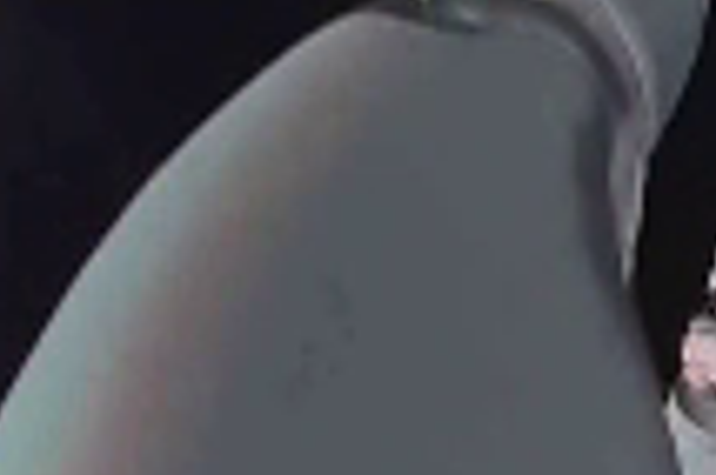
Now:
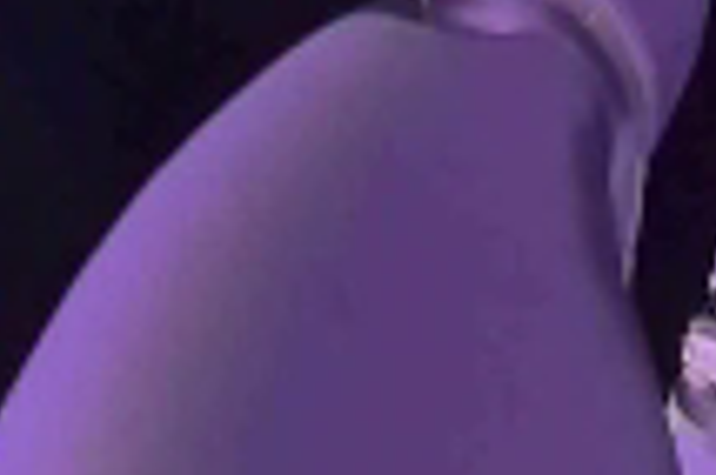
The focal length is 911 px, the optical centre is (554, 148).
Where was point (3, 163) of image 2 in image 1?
[82, 173]
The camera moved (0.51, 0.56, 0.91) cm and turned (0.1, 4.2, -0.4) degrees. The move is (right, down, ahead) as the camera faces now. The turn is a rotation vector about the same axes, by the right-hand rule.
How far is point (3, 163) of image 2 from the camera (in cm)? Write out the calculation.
Match in image 1: (82, 173)
Lens distortion: too large to triangulate
Depth ~ 73.0 cm
